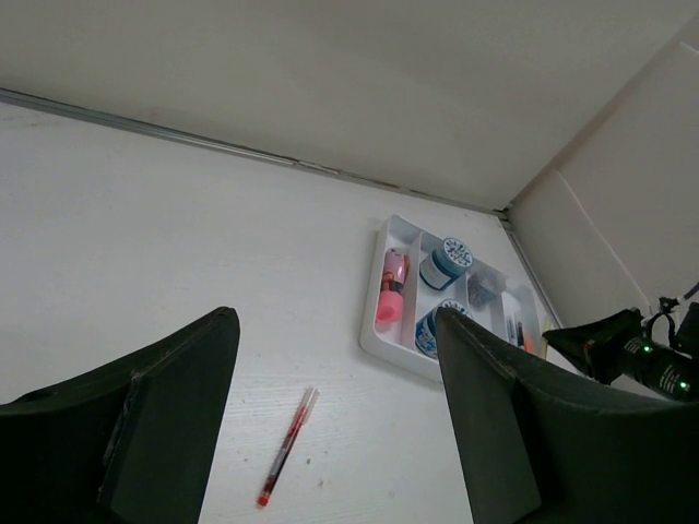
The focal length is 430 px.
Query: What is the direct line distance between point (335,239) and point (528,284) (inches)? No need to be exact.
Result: Roughly 18 in
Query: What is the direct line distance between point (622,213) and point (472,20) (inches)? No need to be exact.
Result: Roughly 19 in
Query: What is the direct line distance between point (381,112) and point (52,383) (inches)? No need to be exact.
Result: Roughly 24 in
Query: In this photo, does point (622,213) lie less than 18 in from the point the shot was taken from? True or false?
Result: False
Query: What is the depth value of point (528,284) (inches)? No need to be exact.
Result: Roughly 35 in
